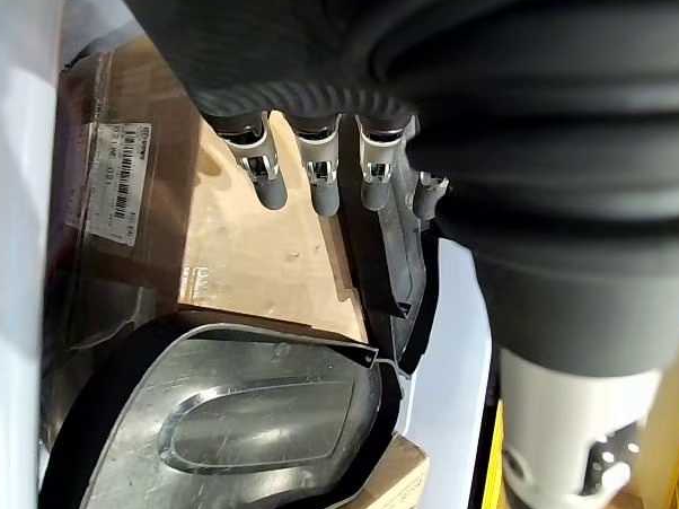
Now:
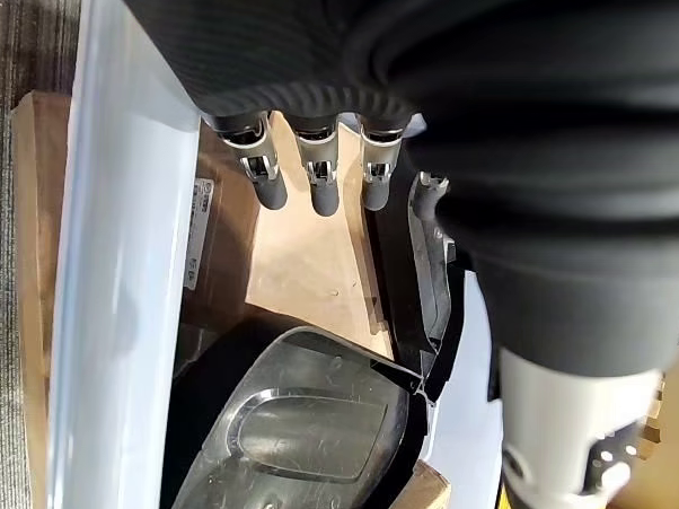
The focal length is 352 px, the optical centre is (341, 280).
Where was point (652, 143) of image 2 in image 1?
on the gripper
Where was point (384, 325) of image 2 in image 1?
[352, 292]
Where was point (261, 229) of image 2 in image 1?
[202, 180]
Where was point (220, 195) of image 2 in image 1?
[158, 146]
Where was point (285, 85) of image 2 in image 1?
on the gripper
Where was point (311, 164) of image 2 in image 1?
on the gripper
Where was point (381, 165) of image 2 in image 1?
on the gripper
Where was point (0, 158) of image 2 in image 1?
out of view
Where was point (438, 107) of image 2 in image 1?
on the gripper
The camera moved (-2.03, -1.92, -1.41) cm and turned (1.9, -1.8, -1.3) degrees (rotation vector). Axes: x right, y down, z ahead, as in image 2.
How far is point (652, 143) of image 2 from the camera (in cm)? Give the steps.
Same point in image 1: it moves with the camera, so can't triangulate
Depth by eye ≈ 4.0 cm
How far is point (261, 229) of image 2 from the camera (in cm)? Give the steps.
Same point in image 1: (202, 180)
Lens distortion: small
Without the rotation = (202, 180) rotated by (-1.9, 1.8, 1.3) degrees = (218, 191)
Disparity in x = 218 - 261 = -43 px
Pixels from centre = 218 - 341 = -123 px
Depth = (focal length × move right - pixels from centre × move ahead) / disparity = (352 × (-2.03) - (-123) × (-1.41)) / (-43) = (-714.56 - 173.43) / (-43) = -887.99 / (-43) = 20.7 cm
